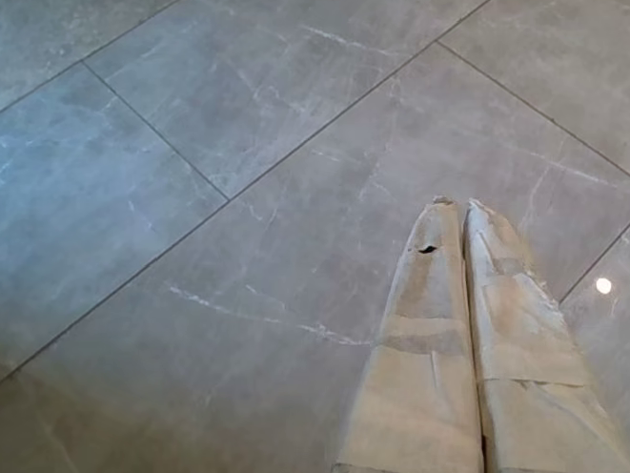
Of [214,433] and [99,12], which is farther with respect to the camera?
[99,12]

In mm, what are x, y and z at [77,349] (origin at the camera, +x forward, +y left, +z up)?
(796, 285, -139)

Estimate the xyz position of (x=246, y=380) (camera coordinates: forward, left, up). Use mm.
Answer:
(748, 79, -172)

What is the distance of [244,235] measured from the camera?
0.85 meters

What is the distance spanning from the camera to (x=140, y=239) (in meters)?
0.86

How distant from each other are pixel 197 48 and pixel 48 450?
0.63m

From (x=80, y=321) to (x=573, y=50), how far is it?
81.9cm

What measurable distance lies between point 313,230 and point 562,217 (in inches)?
13.30

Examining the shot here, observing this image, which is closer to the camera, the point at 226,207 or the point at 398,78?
the point at 226,207

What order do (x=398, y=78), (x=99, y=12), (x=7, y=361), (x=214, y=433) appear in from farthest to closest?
(x=99, y=12)
(x=398, y=78)
(x=7, y=361)
(x=214, y=433)

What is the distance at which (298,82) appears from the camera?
97.1 cm

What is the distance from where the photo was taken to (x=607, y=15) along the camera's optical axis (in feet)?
3.19

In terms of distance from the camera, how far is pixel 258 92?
0.97 meters

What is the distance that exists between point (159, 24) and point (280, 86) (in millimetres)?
251

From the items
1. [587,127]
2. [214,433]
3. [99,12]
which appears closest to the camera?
[214,433]

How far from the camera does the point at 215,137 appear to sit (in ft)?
3.06

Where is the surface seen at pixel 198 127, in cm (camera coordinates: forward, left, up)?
(94.7, 16.7, 16.0)

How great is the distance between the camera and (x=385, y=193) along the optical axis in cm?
85.3

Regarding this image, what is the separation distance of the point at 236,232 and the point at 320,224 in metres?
0.11

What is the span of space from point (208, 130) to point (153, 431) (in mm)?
435

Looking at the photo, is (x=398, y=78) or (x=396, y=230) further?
(x=398, y=78)

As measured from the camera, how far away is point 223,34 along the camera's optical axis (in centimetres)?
103.9

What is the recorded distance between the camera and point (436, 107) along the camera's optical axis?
3.008ft
